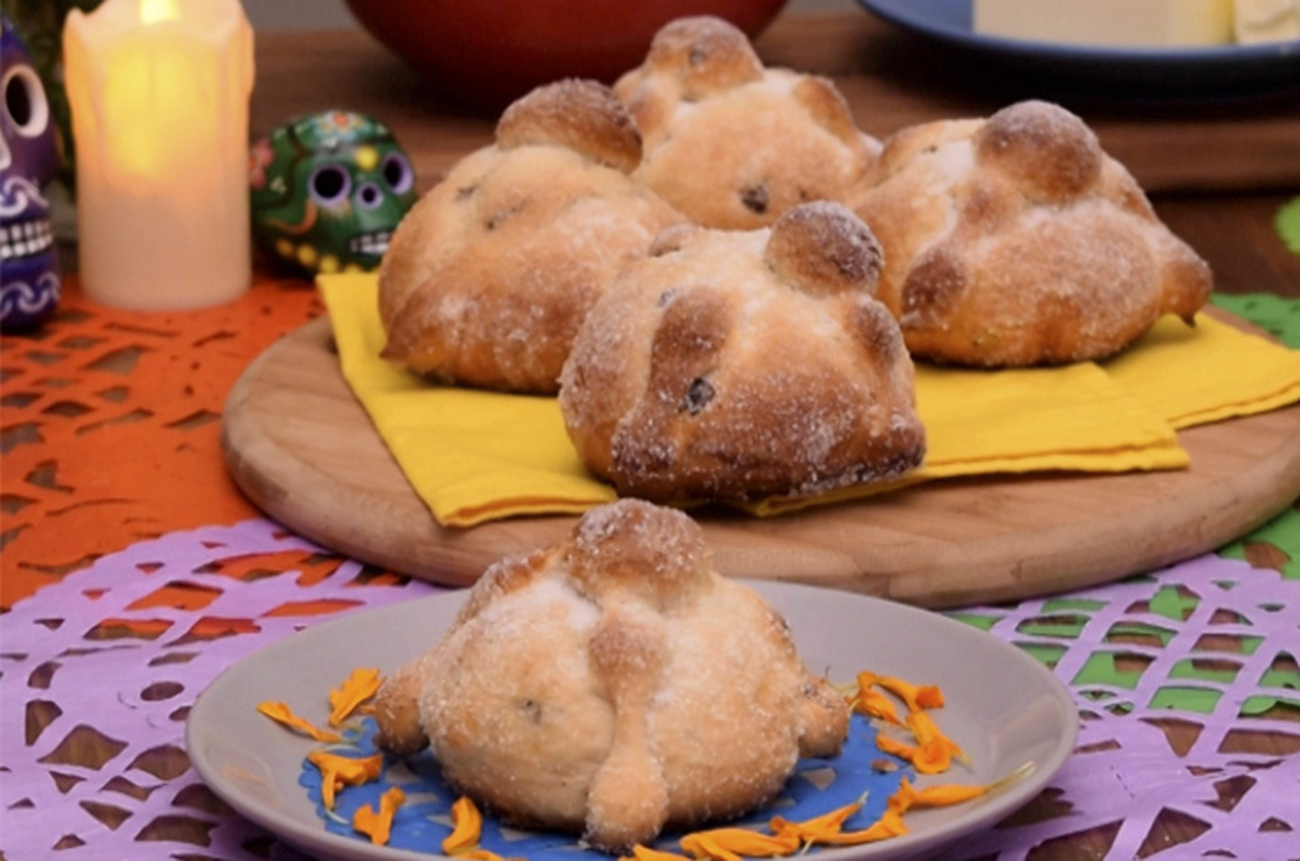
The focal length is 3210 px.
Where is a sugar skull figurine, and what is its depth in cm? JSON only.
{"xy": [329, 192], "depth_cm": 122.1}
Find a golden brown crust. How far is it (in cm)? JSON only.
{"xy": [614, 688], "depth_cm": 69.4}
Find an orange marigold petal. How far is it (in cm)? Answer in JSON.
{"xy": [871, 833], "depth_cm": 67.2}
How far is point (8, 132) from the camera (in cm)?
112.7
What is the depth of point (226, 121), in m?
1.19
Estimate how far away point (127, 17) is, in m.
1.17
